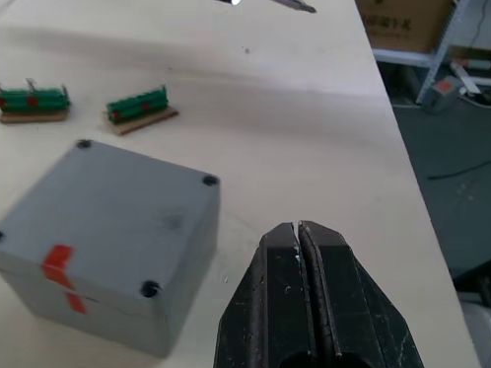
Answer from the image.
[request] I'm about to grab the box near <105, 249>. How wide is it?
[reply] Just about 0.091 metres.
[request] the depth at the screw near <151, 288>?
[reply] Somewhere near 0.144 metres.
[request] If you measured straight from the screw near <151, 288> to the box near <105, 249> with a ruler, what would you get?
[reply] I get 0.027 metres.
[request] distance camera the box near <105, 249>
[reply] I'd estimate 0.154 metres.
